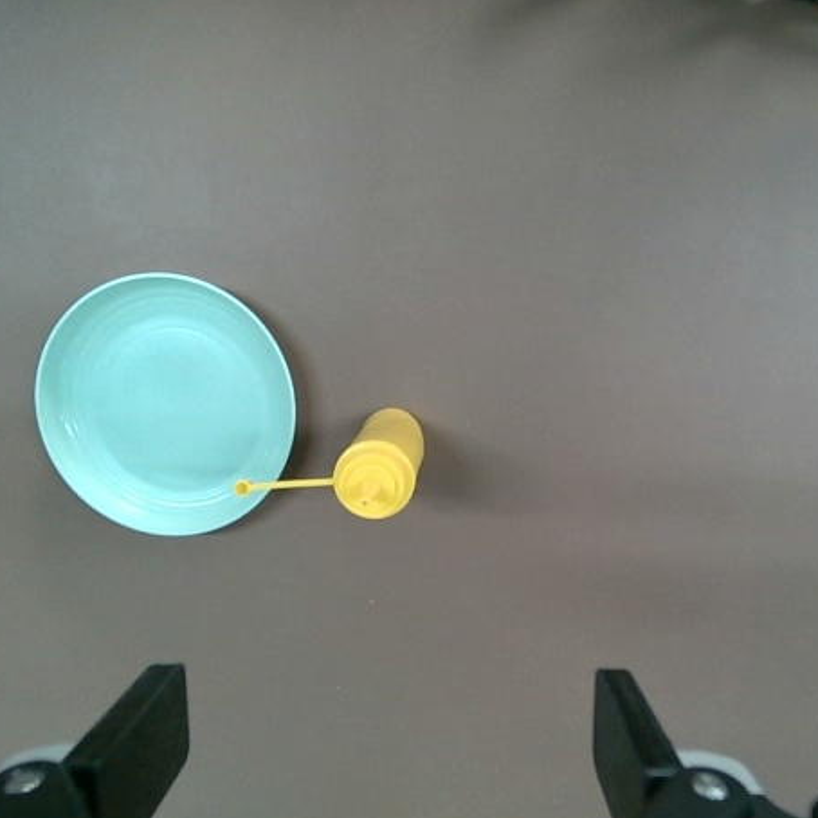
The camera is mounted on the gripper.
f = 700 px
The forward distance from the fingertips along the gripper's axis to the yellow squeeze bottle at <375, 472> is 23.7 centimeters.
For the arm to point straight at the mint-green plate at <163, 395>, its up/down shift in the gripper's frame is 4.2 centimeters up.
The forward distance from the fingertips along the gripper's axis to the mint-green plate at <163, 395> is 38.6 centimeters.
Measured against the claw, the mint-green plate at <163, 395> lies left.
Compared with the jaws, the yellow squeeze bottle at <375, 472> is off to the left.
